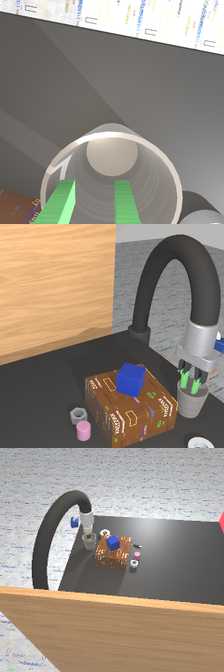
> For this image, determine the depth of pixel (110, 193). Report lengths in cm. Reply in plain English.
I'd say 15.9 centimetres.
> For this image, determine the depth of pixel (110, 180). Report lengths in cm. Reply in plain English.
I'd say 17.6 centimetres.
> For this image, determine the depth of pixel (137, 164). Report lengths in cm. Reply in plain English.
I'd say 17.4 centimetres.
> For this image, determine the depth of the cup at (111, 166). Report lengths in cm. Reply in plain English.
I'd say 18.1 centimetres.
> For this image, determine the depth of pixel (64, 166). Report lengths in cm. Reply in plain English.
I'd say 12.4 centimetres.
> For this image, determine the depth of pixel (222, 179). Report lengths in cm. Reply in plain English.
I'd say 18.6 centimetres.
